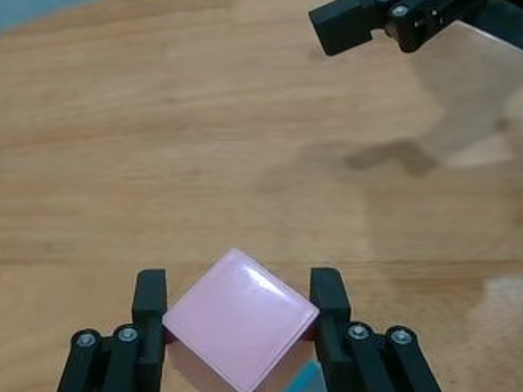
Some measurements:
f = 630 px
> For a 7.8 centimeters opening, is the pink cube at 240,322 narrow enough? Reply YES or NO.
YES
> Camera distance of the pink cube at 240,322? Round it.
16 centimeters
